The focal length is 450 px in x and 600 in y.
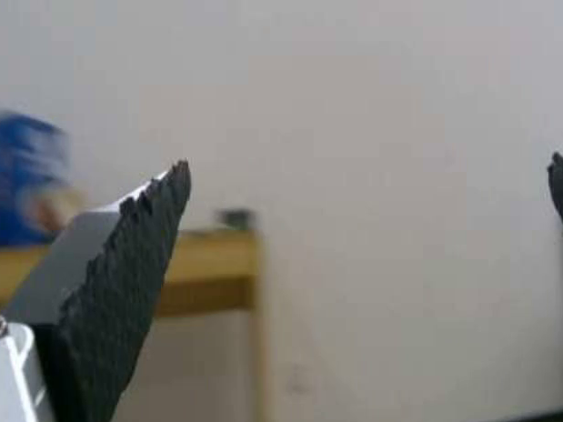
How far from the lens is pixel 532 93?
2114 mm

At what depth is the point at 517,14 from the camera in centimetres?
212.2

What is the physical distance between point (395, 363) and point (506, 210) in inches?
31.26

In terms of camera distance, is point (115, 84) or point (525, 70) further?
point (525, 70)

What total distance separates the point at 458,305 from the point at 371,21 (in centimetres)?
107.2

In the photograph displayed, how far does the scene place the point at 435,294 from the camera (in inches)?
78.09

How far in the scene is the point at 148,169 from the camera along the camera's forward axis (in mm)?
1759

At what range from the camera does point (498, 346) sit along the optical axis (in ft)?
6.674

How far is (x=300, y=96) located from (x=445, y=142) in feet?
2.335

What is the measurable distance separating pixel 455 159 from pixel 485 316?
0.581m

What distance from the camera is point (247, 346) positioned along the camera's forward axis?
5.978 ft

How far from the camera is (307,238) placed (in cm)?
189.0

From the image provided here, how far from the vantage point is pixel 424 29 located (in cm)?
202.6

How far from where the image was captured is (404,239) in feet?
6.445

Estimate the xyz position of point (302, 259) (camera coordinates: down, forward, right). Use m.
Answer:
(0.152, 1.882, 0.096)

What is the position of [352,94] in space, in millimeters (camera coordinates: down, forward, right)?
(-394, 1949, 323)

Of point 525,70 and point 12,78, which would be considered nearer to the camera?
point 12,78

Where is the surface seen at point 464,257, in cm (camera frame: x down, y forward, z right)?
(16.7, 201.6, 86.7)

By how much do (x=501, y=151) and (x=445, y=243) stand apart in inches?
18.51

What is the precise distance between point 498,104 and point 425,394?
1113mm

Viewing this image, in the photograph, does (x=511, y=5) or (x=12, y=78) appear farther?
(x=511, y=5)
